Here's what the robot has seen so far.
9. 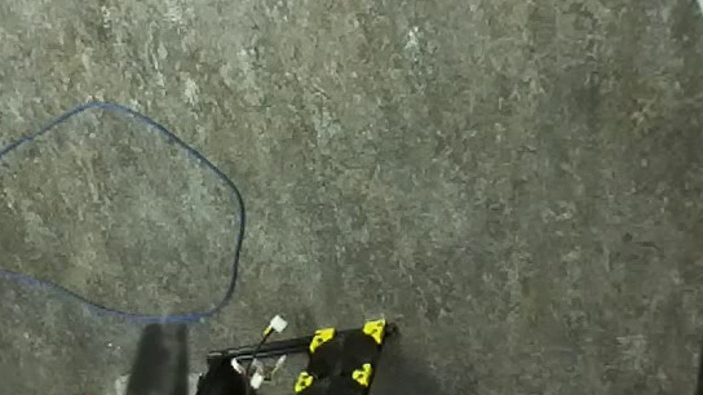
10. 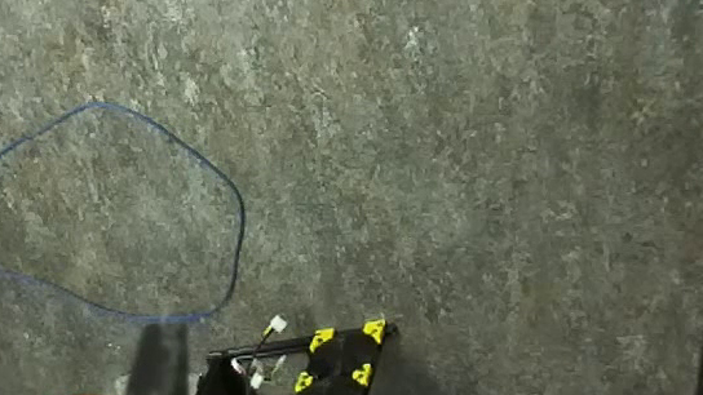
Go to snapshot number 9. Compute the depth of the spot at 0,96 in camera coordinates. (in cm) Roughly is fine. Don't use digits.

One hundred sixty-seven centimetres

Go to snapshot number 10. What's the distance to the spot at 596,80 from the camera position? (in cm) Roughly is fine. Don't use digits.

One hundred forty centimetres

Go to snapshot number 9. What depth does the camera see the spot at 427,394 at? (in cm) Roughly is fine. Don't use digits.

One hundred seventy-six centimetres

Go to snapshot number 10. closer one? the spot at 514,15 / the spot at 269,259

The spot at 514,15

